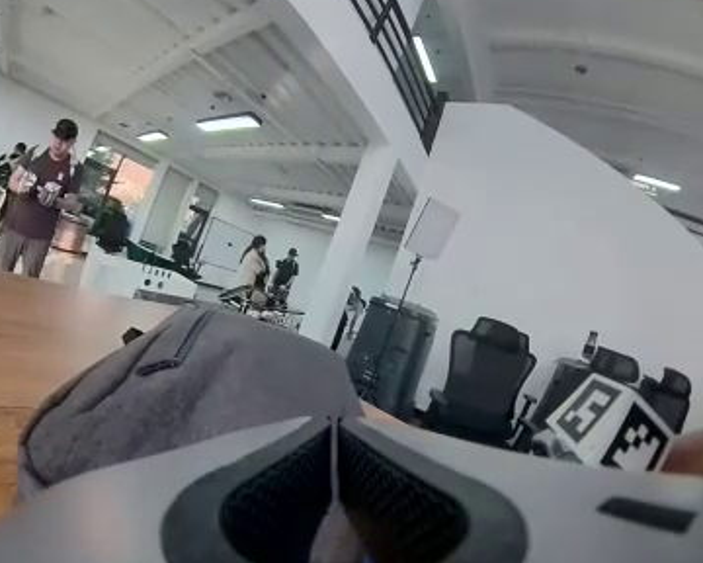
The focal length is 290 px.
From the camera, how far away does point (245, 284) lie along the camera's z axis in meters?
3.709

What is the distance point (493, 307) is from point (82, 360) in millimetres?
2956

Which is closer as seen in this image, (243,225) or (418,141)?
(418,141)

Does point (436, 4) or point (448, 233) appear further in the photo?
point (436, 4)

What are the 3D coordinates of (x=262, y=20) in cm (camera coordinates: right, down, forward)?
(-57.8, -175.7, 152.2)

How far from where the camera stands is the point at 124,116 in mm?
3625

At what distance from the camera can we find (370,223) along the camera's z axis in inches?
103.91

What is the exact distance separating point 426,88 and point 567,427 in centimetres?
399.9

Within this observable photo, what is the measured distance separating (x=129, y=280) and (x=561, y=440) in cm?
433.5

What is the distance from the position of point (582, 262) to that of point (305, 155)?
335.9 centimetres

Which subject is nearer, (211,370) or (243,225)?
(211,370)

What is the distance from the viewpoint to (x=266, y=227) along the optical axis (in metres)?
5.092

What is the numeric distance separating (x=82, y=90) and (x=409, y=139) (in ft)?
16.003

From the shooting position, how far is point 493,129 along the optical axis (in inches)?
119.82

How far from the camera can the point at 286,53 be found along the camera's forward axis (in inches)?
75.47

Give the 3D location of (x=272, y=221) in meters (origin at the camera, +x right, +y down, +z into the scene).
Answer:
(-1.419, -1.073, 5.104)

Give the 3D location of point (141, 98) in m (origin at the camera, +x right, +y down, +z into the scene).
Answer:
(-2.842, -2.492, 3.052)

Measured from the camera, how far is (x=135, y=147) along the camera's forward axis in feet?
14.589

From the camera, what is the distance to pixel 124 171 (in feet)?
14.097

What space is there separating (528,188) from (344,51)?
2246 mm

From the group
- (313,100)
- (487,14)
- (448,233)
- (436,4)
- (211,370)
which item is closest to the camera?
(211,370)

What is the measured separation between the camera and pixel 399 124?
263.5 centimetres

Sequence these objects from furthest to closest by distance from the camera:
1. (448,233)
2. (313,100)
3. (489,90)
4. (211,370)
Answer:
(489,90)
(313,100)
(448,233)
(211,370)
